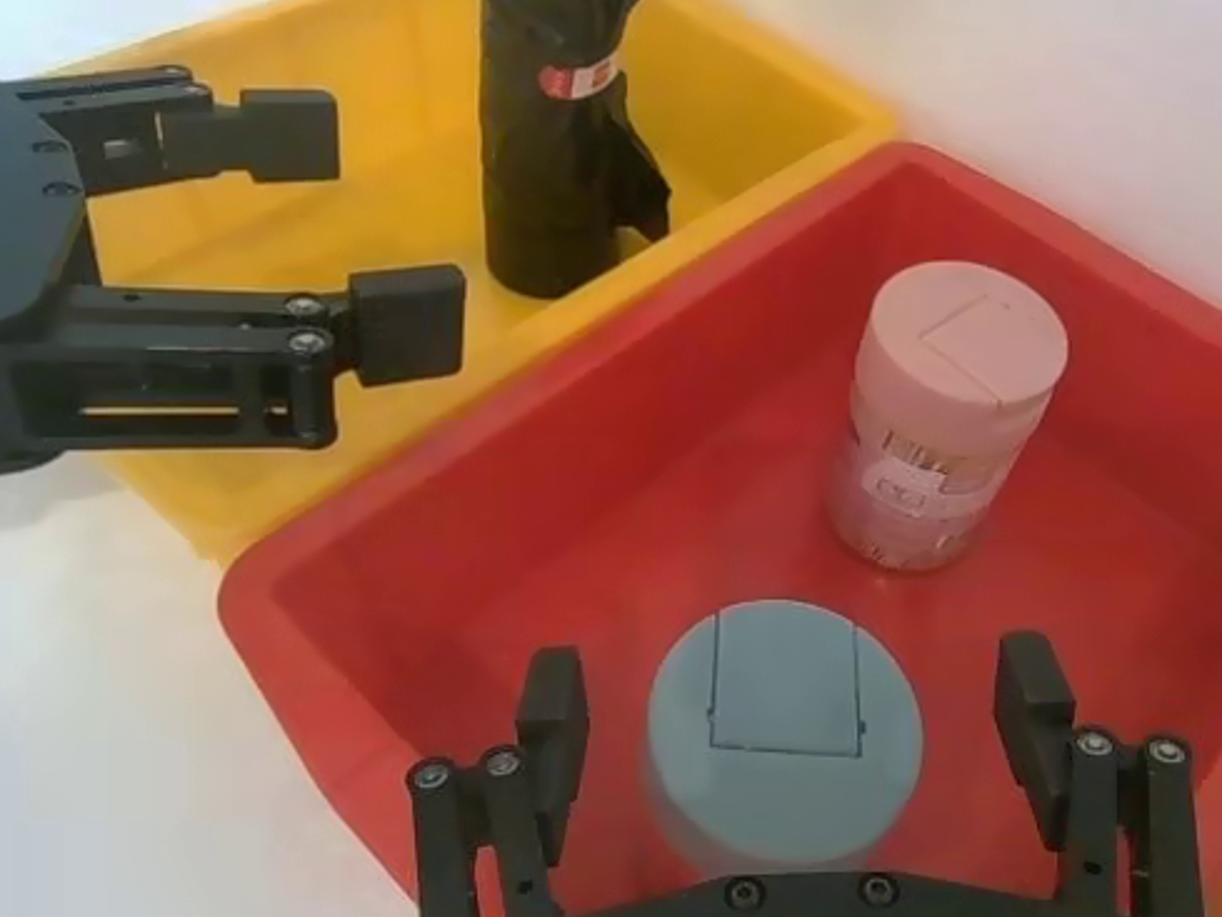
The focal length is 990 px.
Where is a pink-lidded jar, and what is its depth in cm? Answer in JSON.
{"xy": [945, 418], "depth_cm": 23.4}
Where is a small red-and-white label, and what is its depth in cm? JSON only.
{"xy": [566, 78], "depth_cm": 27.3}
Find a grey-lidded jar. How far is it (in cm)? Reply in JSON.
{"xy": [773, 723], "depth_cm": 17.2}
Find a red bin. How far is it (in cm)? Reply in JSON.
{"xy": [1148, 338], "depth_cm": 28.5}
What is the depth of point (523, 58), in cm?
26.9
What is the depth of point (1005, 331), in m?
0.24
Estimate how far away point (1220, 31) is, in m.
0.26
